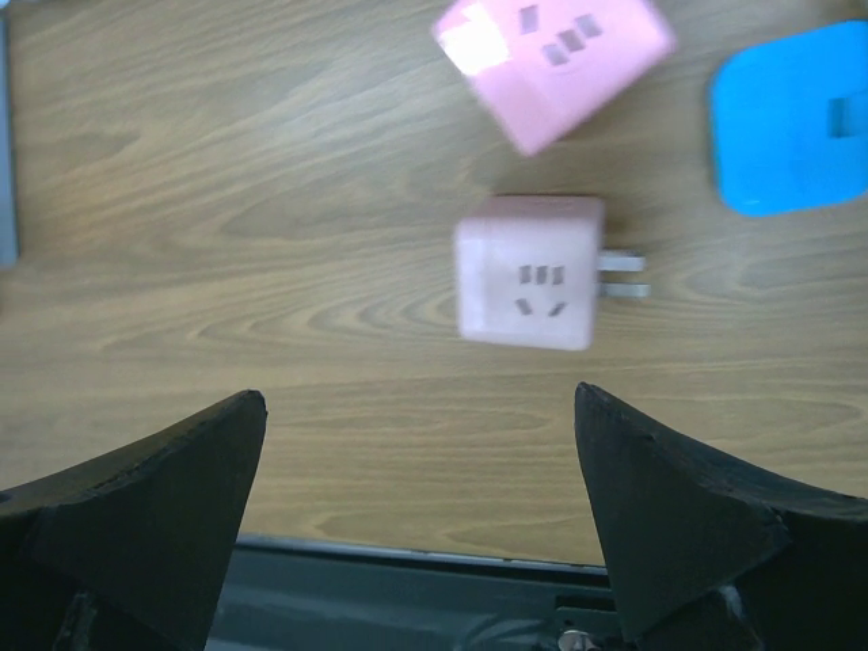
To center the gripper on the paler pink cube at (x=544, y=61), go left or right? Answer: right
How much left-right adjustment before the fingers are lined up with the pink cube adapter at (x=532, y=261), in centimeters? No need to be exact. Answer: 4 centimeters right
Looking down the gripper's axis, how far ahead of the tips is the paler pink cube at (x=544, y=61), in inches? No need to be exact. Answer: about 4 inches
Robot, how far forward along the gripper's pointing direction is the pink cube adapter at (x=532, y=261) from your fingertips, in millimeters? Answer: about 73 millimeters
